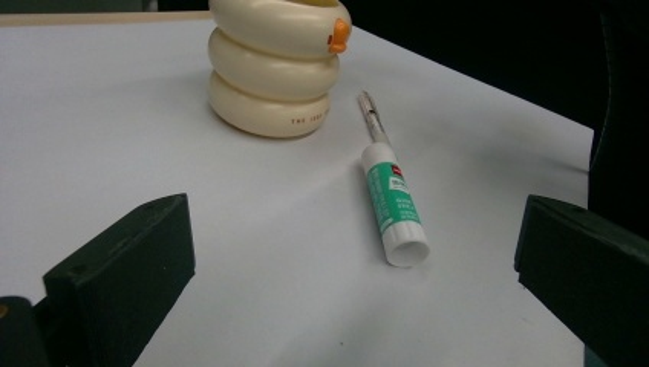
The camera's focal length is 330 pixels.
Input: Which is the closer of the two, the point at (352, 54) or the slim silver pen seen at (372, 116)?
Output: the slim silver pen seen at (372, 116)
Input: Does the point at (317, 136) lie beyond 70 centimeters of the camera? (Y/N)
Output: N
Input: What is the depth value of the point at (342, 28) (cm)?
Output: approx. 22.6 centimeters
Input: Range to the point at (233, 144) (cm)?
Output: approx. 25.0 centimeters
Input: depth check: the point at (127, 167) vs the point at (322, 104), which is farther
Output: the point at (322, 104)
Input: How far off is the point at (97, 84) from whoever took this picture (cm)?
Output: approx. 26.7 centimeters
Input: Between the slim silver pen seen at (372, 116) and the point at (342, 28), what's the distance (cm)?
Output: approx. 11.1 centimeters
